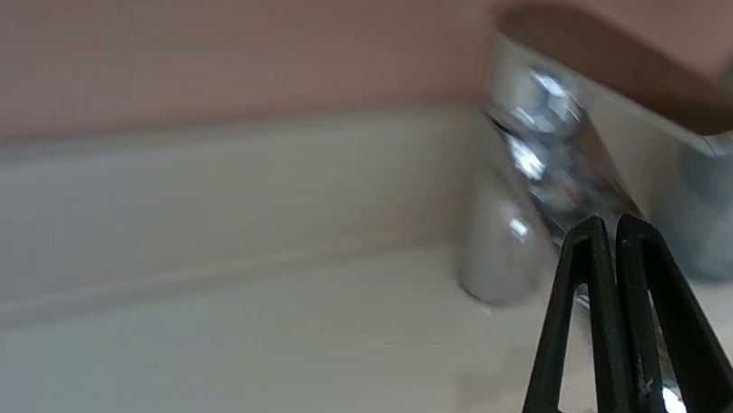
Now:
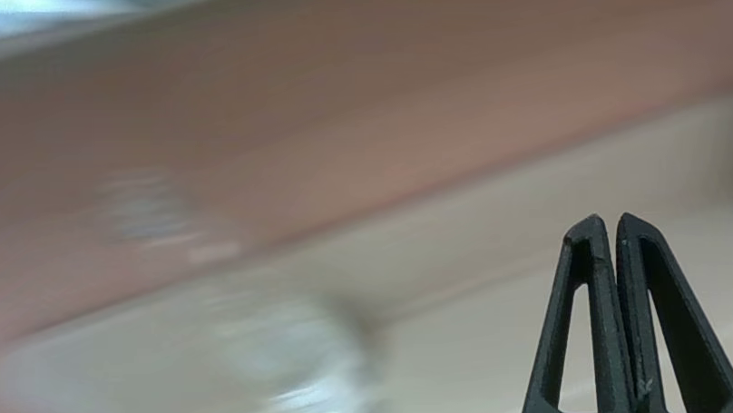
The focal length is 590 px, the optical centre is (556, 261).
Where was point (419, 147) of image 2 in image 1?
out of view
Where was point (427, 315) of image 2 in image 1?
out of view
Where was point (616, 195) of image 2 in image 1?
[278, 215]
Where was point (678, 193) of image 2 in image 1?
[375, 223]
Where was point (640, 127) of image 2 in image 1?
[317, 128]
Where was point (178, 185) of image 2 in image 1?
out of view
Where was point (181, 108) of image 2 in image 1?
out of view
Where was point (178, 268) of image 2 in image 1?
out of view
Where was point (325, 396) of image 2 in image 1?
out of view
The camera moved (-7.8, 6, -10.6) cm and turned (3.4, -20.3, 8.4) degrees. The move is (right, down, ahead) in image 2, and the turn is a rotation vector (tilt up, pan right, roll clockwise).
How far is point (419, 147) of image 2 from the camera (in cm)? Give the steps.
Same point in image 1: out of view, so can't triangulate
Estimated depth ~ 39.4 cm
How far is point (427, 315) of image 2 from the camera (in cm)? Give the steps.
Same point in image 1: out of view, so can't triangulate
Estimated depth ~ 46.4 cm
